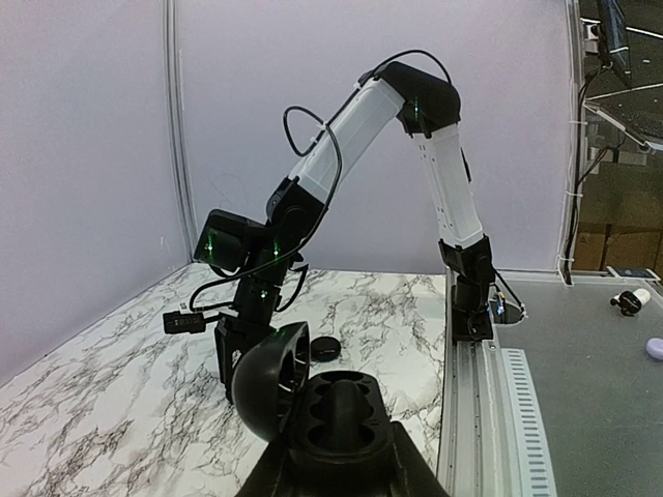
**Question:** Distance of the open black charging case at (337, 406) from the lens?
**Answer:** Approximately 8.2 cm.

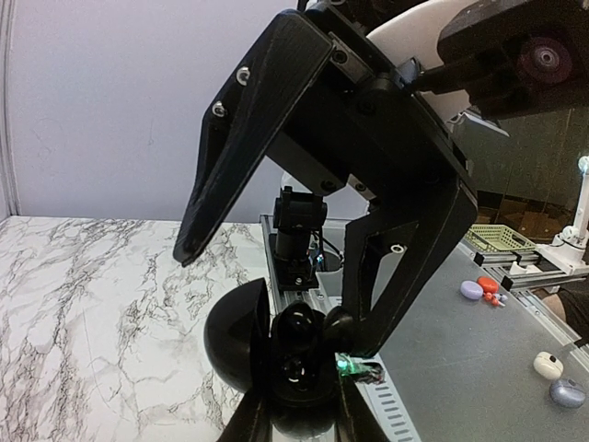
**Question:** Distance of the white pod at (548, 365) from the lens?
**Answer:** Approximately 33.2 cm.

